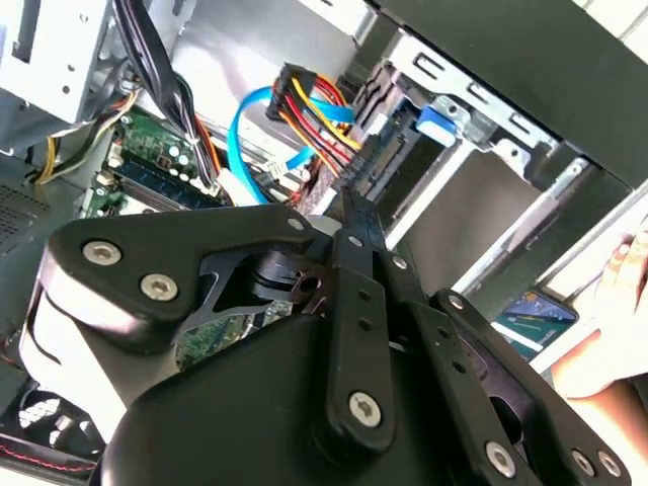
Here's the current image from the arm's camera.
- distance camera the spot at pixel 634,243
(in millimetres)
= 361
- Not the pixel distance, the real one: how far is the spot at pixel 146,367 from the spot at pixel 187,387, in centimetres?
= 1.2
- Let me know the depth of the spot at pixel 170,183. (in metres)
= 0.328
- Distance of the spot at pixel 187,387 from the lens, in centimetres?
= 6.1
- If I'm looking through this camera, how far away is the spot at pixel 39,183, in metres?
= 0.332
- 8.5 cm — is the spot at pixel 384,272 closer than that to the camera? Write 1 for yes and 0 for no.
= 0
